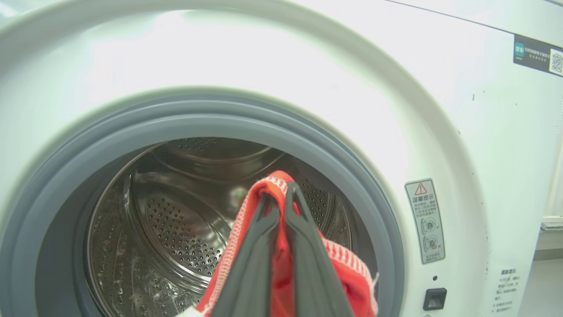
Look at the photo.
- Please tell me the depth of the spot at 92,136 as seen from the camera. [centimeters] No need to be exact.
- 16 cm
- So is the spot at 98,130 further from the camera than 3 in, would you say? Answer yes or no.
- yes
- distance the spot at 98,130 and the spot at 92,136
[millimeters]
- 7 mm
